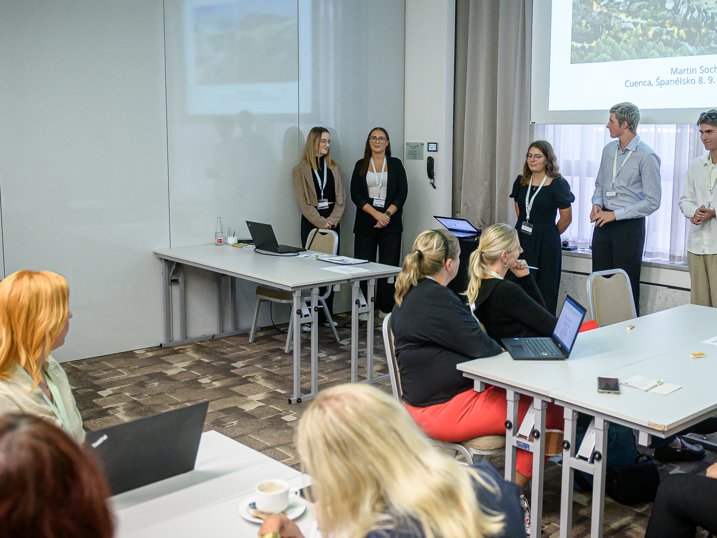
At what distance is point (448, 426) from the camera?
9.62 ft

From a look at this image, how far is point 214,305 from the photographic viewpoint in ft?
20.6

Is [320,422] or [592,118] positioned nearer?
[320,422]

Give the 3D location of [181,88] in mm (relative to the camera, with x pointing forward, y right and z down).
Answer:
(5818, -1361, -1394)

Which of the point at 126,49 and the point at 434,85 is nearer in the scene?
the point at 126,49

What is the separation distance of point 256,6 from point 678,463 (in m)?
4.66

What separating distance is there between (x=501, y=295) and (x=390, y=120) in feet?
14.0

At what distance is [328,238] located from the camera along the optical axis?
5927mm

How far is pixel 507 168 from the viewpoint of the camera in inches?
248

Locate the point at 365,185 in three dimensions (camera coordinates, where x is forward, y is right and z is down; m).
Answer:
(6.65, 0.07, -0.75)

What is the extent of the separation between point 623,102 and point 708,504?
3796 millimetres

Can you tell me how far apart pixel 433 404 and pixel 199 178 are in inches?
143

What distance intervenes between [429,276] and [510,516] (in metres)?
1.72

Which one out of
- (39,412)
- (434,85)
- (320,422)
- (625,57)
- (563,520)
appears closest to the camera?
(320,422)

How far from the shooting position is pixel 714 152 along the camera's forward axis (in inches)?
184

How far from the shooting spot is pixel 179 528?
1751 mm

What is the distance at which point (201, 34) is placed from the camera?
230 inches

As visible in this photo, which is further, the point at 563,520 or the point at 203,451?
the point at 563,520

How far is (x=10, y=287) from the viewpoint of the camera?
2.10 m

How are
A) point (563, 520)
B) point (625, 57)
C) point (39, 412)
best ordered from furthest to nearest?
1. point (625, 57)
2. point (563, 520)
3. point (39, 412)

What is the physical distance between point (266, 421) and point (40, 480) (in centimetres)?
349

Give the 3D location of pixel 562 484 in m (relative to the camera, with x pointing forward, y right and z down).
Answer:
(2.63, 0.73, 0.77)

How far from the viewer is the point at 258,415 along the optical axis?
4465mm
